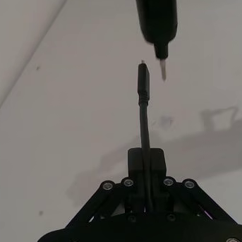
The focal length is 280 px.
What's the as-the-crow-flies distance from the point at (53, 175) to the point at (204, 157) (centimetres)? ~18.7 cm.
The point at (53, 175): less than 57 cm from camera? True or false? True.
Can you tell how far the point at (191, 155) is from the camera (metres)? ~0.314 m.
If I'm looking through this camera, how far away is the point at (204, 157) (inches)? ~12.2 in.
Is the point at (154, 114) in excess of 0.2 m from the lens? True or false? True.
